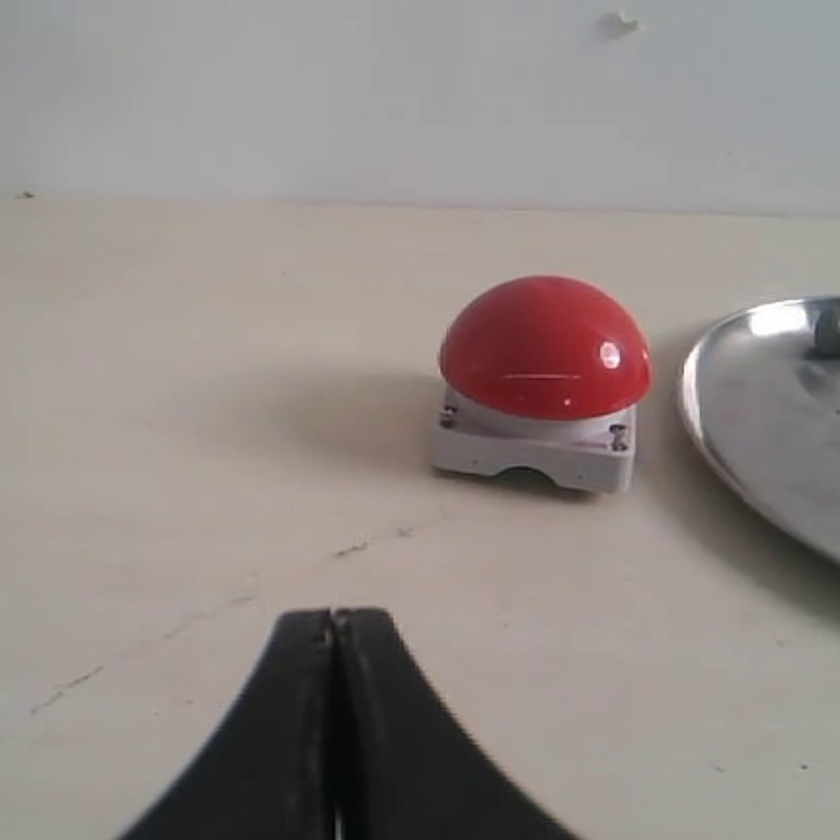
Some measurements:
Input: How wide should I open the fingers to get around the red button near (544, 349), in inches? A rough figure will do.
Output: 3in
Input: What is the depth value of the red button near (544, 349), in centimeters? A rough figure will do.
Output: 35cm
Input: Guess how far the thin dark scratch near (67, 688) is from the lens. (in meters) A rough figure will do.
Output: 0.32m
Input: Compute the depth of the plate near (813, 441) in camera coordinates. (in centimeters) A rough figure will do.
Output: 43cm
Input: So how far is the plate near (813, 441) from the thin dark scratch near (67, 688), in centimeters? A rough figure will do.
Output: 34cm
